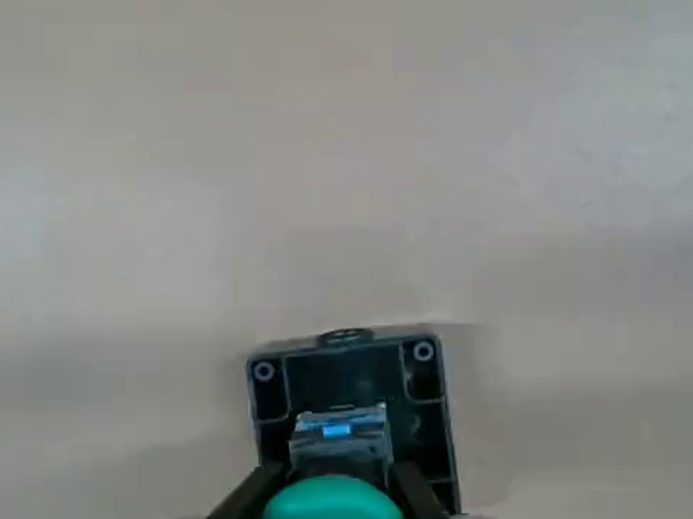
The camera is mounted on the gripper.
- the depth at the surface at (648,219)?
- Around 22.3 centimeters
- Range to the surface at (493,499)?
- Around 22.9 centimeters
- Say how far the surface at (409,264) is from the surface at (493,499).
- Around 10.5 centimeters
